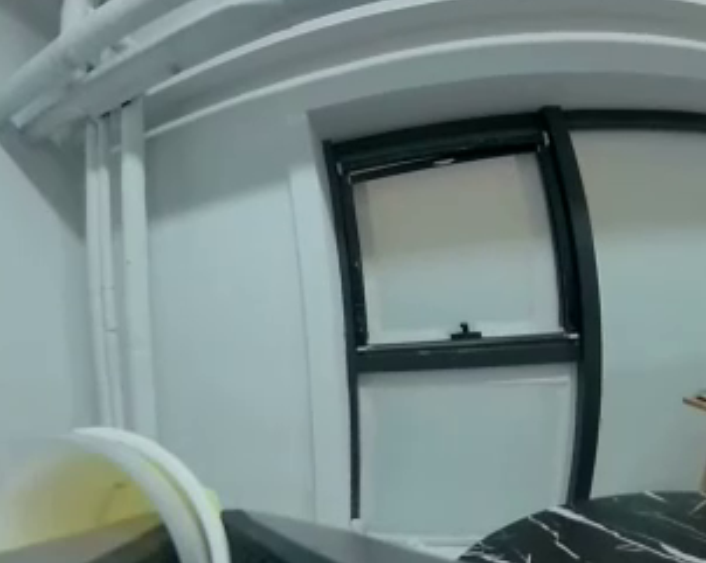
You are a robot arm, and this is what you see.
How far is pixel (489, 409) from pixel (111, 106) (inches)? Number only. 70.6
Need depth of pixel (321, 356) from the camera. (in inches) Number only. 44.6
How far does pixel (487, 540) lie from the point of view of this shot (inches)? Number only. 18.6
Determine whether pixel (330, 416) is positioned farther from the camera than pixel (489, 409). no
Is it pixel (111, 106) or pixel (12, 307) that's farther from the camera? pixel (111, 106)
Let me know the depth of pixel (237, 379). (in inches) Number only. 45.5
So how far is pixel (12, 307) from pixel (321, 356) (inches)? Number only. 45.2
